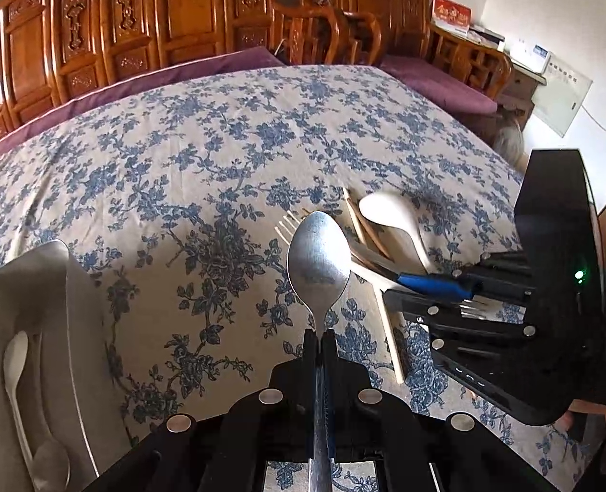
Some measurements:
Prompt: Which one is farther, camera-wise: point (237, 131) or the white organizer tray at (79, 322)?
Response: point (237, 131)

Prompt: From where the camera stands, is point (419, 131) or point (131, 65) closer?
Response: point (419, 131)

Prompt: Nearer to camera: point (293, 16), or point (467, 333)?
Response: point (467, 333)

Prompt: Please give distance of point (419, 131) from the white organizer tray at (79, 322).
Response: 0.476 metres

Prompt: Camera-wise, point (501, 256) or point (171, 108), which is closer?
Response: point (501, 256)

